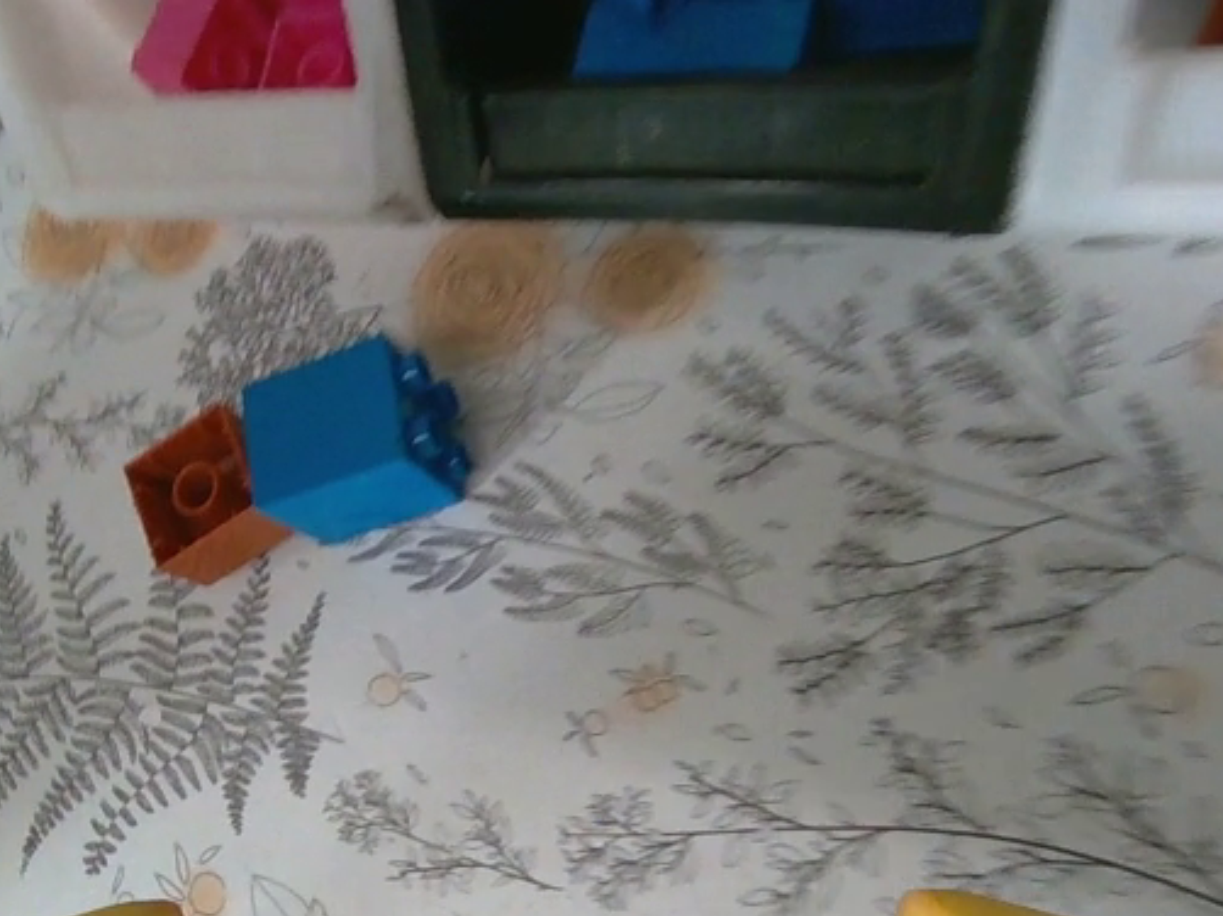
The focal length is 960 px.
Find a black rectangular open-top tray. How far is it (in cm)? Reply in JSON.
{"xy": [895, 140], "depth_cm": 17.3}
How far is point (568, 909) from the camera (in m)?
0.202
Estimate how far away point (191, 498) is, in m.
0.234
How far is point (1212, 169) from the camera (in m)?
0.156
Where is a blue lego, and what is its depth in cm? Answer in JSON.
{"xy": [359, 451], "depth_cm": 20.6}
